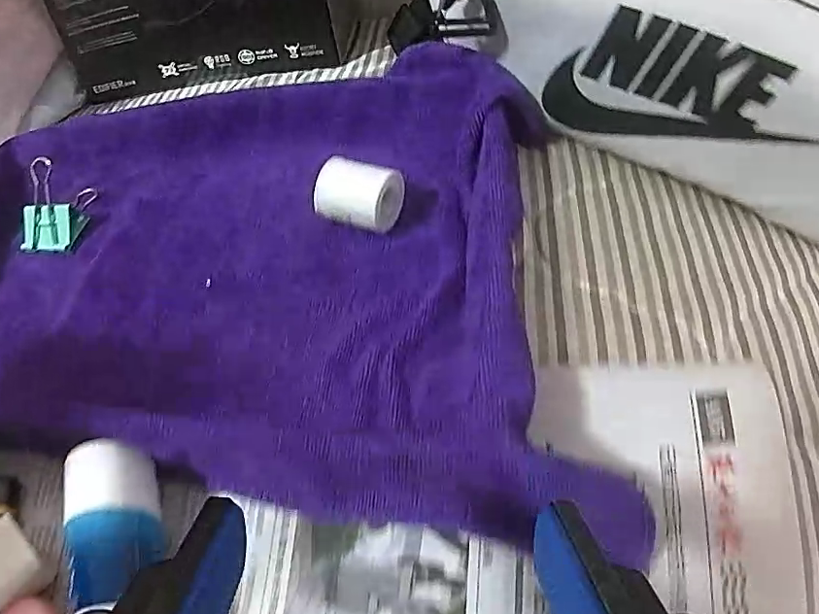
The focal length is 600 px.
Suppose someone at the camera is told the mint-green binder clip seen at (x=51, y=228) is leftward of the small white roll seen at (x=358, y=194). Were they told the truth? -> yes
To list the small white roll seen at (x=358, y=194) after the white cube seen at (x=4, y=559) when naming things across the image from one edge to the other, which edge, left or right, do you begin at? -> left
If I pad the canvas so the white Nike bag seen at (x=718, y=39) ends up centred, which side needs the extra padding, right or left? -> right
